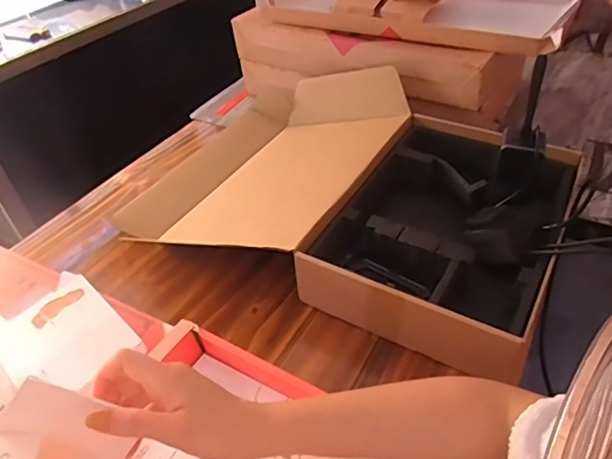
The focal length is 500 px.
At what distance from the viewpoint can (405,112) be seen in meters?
0.81

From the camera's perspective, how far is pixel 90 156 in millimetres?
1900

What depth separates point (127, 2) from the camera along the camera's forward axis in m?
1.42

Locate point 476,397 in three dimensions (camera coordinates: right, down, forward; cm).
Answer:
(13.9, 13.7, 39.9)

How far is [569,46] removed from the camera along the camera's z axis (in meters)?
1.16

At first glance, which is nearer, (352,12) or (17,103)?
(352,12)

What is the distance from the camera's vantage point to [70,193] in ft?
6.30

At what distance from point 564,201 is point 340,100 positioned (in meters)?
0.41

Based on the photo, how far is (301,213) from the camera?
64.3cm

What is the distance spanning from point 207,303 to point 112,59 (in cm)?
146.9

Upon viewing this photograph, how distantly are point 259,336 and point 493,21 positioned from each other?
30.09 inches

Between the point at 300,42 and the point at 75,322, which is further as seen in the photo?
the point at 300,42

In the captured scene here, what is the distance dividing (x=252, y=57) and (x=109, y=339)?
0.68m

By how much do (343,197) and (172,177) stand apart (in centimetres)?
34.7

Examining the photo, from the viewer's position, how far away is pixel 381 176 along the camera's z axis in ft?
2.43

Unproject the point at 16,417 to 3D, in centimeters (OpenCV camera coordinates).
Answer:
(-18.7, 12.2, 34.1)

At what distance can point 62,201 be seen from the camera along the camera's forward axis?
6.304 feet

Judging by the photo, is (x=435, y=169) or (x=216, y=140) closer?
(x=435, y=169)

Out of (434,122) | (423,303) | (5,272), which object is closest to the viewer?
(423,303)

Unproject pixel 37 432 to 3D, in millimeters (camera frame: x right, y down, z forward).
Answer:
(-176, 134, 345)

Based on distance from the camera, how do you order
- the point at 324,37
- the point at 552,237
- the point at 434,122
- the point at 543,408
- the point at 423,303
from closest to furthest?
the point at 543,408 → the point at 423,303 → the point at 552,237 → the point at 434,122 → the point at 324,37

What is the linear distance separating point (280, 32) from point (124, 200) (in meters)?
0.43

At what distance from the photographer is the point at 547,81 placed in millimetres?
1006
